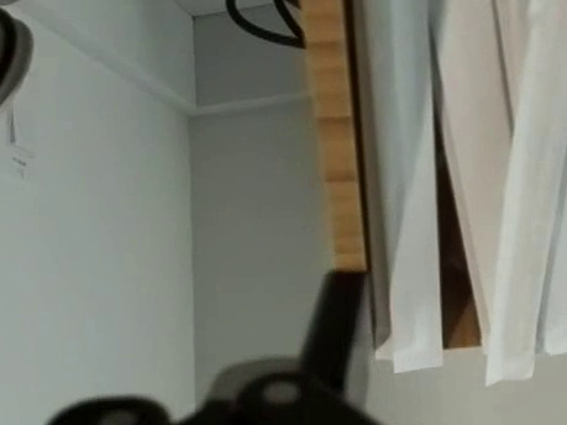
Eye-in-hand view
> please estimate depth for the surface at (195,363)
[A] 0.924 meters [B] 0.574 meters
A
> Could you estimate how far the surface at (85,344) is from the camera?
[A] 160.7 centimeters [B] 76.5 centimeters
B
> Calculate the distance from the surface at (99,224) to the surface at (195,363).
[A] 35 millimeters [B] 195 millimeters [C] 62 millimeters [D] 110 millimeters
B
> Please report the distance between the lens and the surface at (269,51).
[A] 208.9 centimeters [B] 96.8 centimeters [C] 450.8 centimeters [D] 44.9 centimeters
B
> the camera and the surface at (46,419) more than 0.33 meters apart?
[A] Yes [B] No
A
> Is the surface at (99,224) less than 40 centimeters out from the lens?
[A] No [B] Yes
A
